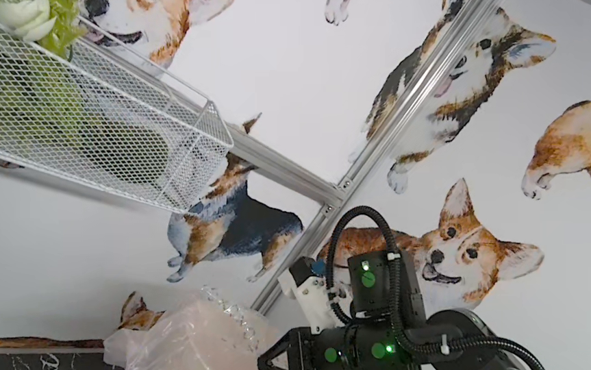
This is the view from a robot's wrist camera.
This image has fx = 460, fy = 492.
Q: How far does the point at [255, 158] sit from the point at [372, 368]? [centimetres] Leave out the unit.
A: 38.8
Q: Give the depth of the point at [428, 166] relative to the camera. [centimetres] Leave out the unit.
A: 90.6
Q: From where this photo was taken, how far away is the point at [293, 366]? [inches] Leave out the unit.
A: 18.9
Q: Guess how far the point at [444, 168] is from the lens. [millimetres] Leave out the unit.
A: 887
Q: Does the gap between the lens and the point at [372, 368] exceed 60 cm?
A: No.
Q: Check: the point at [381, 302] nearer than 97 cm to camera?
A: Yes.
